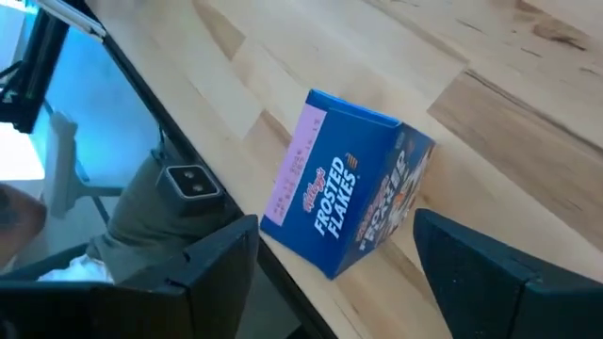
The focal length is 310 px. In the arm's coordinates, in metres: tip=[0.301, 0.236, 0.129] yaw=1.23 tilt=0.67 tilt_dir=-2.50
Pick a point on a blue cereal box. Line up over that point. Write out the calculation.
Blue cereal box: at (354, 163)
Where the gripper would land: (354, 215)
Error right in the picture ≈ 0.000 m
Error up in the picture ≈ 0.021 m
Picture right, in the arm's axes = (cos(yaw), sin(yaw)) = (cos(1.23), sin(1.23)) = (0.334, 0.942)
Picture up, in the arm's axes = (-sin(yaw), cos(yaw)) = (-0.942, 0.334)
Move = error right * picture right + error up * picture up = 0.000 * (0.334, 0.942) + 0.021 * (-0.942, 0.334) = (-0.020, 0.007) m
New position = tip + move = (0.301, 0.236) + (-0.020, 0.007) = (0.281, 0.243) m
Length of the move = sqrt((-0.020)^2 + 0.007^2) = 0.021 m
Lined up before the move (within 0.02 m)? 0.021 >= 0.02, so no
